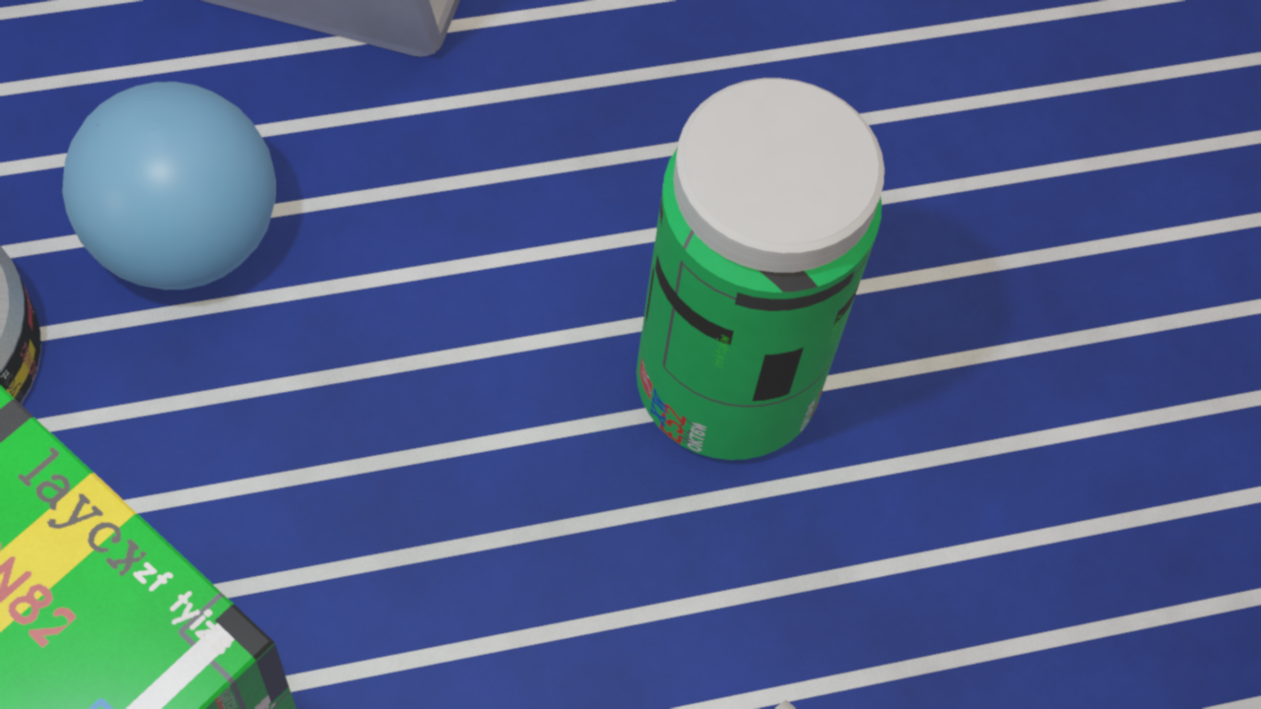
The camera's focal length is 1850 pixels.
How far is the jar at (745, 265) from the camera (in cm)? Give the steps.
True size ≈ 6.3 cm
Edge pixels: (656, 236), (853, 301)
Apparent size = √((853 - 656)² + (301 - 236)²) = 207 px
Depth = focal length · true size / apparent size = 1850 · 6.3 / 207 = 56.3 cm
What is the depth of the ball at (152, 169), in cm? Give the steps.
True size ≈ 7.0 cm
Edge pixels: (94, 110), (243, 260)
Apparent size = √((243 - 94)² + (260 - 110)²) = 211 px
Depth = focal length · true size / apparent size = 1850 · 7.0 / 211 = 61.4 cm
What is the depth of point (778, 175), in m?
0.53
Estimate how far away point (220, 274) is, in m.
0.64
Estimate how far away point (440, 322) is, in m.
0.67
